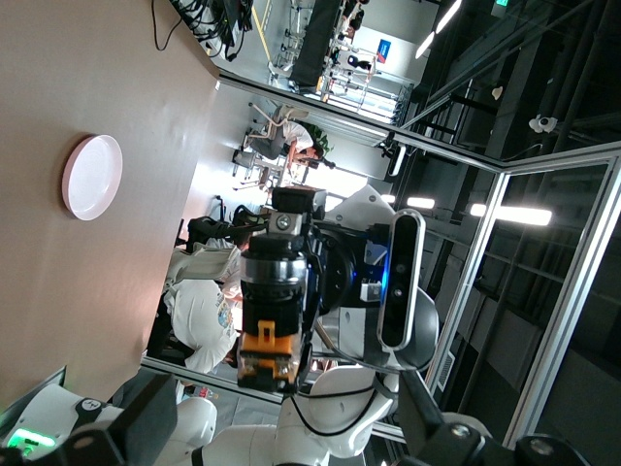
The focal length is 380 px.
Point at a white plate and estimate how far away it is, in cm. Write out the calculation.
Position in the image: (93, 169)
Edge pixels: (81, 218), (102, 135)
Size in the image = √((102 − 81)² + (218 − 135)²) = 86 px
Real size ≈ 17.5 cm
Depth = focal length × real size ÷ size in the image = 380 × 17.5 ÷ 86 = 77.3 cm
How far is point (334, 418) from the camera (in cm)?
50.6
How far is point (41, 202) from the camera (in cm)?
66.3
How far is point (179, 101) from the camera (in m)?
1.109
